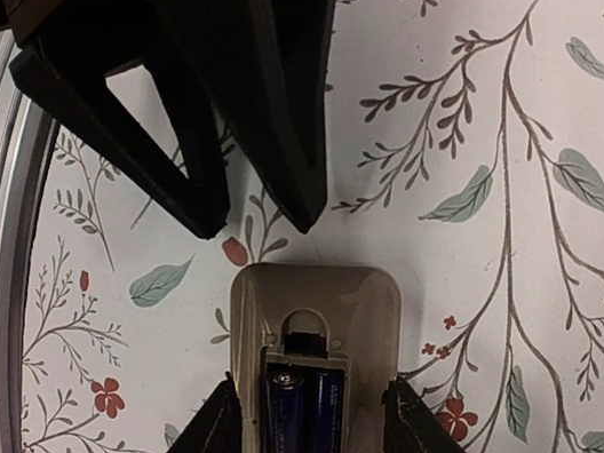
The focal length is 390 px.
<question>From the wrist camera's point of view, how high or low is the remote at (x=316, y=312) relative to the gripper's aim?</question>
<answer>1.8 cm up</answer>
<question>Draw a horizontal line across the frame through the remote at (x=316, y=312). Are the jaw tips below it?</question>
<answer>yes</answer>
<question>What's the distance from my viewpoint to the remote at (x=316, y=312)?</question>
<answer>9.8 cm</answer>
